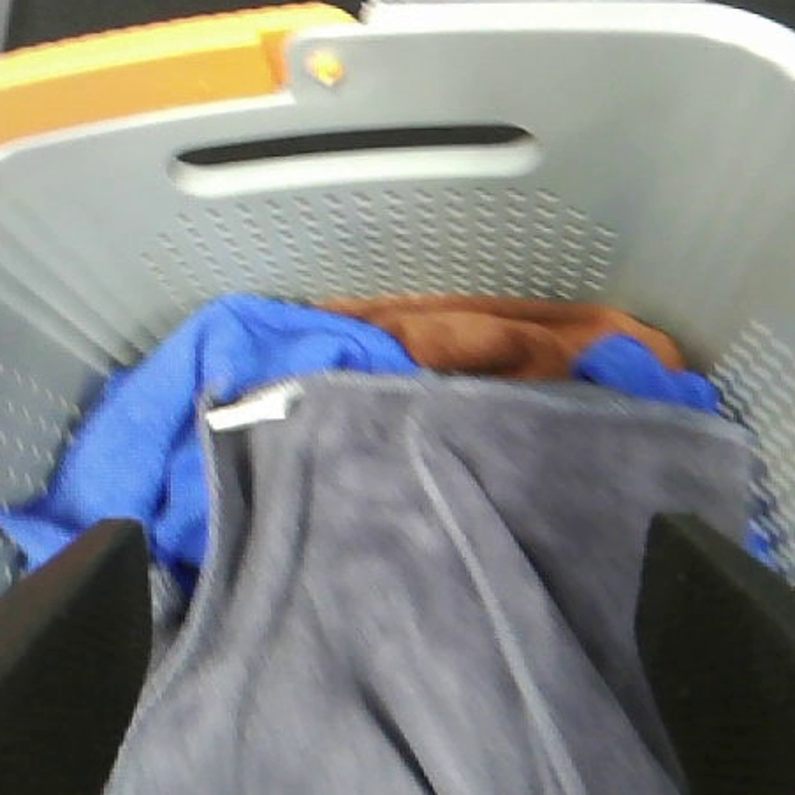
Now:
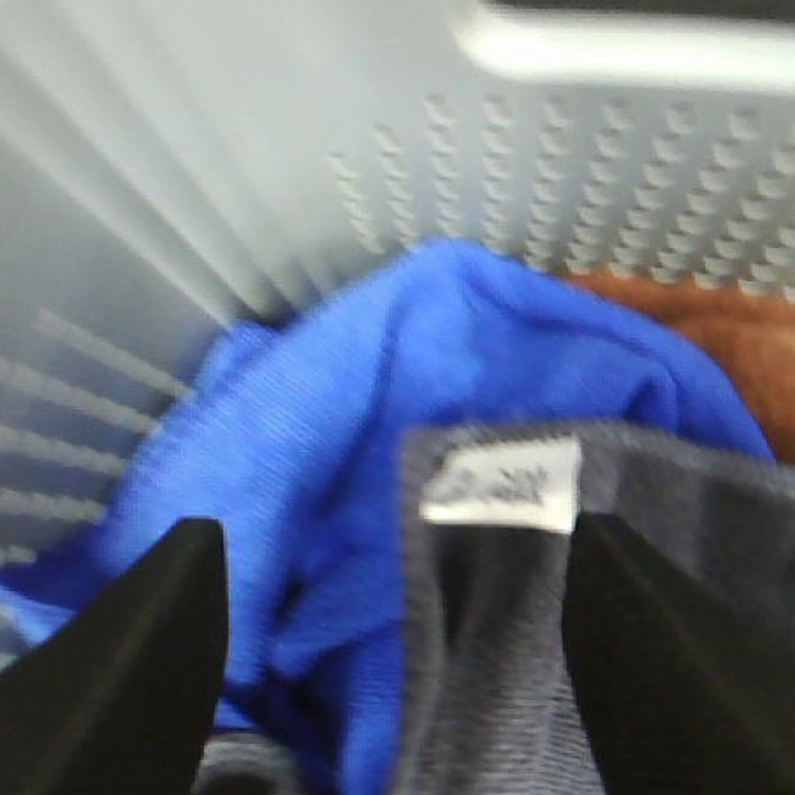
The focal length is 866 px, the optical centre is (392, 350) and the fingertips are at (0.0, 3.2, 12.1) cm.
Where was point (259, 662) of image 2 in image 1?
[147, 537]
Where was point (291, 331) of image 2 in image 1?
[141, 364]
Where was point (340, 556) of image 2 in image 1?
[185, 476]
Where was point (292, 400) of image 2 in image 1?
[146, 397]
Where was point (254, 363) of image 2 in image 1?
[122, 383]
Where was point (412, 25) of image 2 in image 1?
[150, 181]
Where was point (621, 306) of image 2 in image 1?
[339, 315]
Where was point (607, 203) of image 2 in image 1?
[303, 255]
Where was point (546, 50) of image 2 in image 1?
[223, 182]
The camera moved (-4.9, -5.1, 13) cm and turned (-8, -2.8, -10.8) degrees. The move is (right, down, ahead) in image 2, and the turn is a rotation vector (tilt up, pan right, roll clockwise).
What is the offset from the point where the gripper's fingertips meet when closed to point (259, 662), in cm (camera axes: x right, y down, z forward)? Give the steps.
Same point in image 1: (147, 537)
Lens distortion: small
Corrected for the turn = (147, 537) rotated by (8, 2.8, 10.8) degrees = (177, 369)
Disparity in y = 369 - 662 = -293 px
Pixels from centre = 369 - 350 = 19 px
Depth = (focal length * move down - pixels from centre * move ahead) / disparity = (866 * (-5.1) - 19 * 13) / (-293) = (-4416.6 - 247) / (-293) = -4663.6 / (-293) = 15.9 cm
Right of the camera = (x - centre x) * depth / focal length = (259 - 392) * 15.9 / 866 = -2.4 cm
Down from the camera = (y - centre y) * depth / focal length = (662 - 350) * 15.9 / 866 = 5.7 cm
Offset = (right, down, depth) - fingertips = (-2.4, 5.7, 15.9) - (0.0, 3.2, 12.1) = (-2.4, 2.5, 3.8) cm
Between the fingers? no
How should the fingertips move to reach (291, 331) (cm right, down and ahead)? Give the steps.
Same point in image 1: (141, 364)
Lens distortion: small
Corrected for the turn = (141, 364) rotated by (8, 2.8, 10.8) degrees = (197, 200)
Disparity in y = 200 - 331 = -131 px
Pixels from centre = 200 - 350 = -150 px
Depth = (focal length * move down - pixels from centre * move ahead) / disparity = (866 * (-5.1) - (-150) * 13) / (-131) = (-4416.6 - (-1950)) / (-131) = -2466.6 / (-131) = 18.8 cm
Right of the camera = (x - centre x) * depth / focal length = (291 - 392) * 18.8 / 866 = -2.2 cm
Down from the camera = (y - centre y) * depth / focal length = (331 - 350) * 18.8 / 866 = -0.4 cm
Offset = (right, down, depth) - fingertips = (-2.2, -0.4, 18.8) - (0.0, 3.2, 12.1) = (-2.2, -3.6, 6.7) cm
Between the fingers? no
